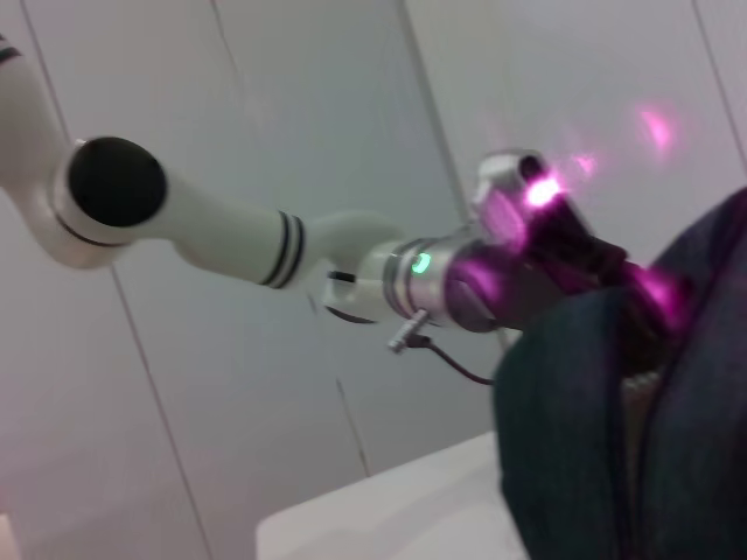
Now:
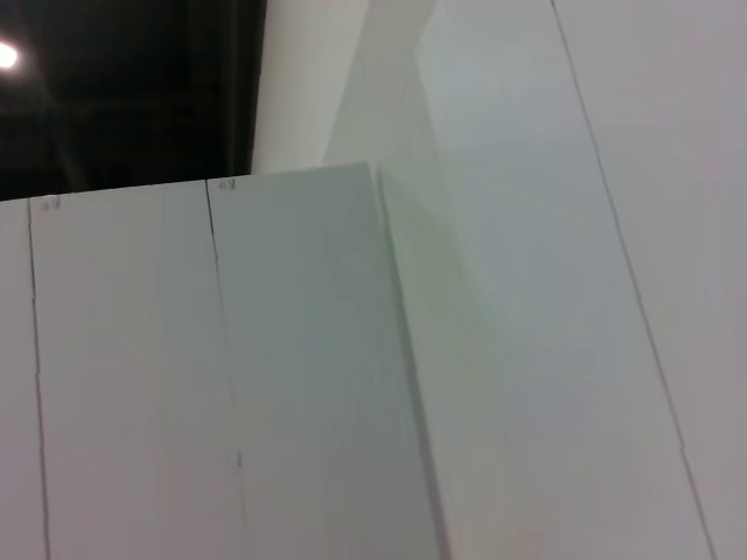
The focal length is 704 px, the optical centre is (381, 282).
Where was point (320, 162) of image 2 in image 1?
out of view
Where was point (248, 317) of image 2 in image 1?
[258, 63]
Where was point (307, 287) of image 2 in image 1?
[311, 24]
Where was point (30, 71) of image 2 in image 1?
out of view
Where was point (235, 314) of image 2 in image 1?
[244, 61]
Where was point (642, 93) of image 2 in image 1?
out of view
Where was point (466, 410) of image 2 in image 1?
[489, 113]
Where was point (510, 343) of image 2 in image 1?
[533, 28]
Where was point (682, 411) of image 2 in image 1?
[709, 38]
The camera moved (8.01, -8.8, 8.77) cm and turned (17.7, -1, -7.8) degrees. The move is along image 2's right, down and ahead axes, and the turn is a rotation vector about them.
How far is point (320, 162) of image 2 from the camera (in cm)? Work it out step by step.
In image 1: out of view, so can't triangulate
Estimated depth ≈ 200.7 cm
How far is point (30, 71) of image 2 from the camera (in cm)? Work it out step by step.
In image 1: out of view, so can't triangulate
Estimated depth ≈ 424.1 cm
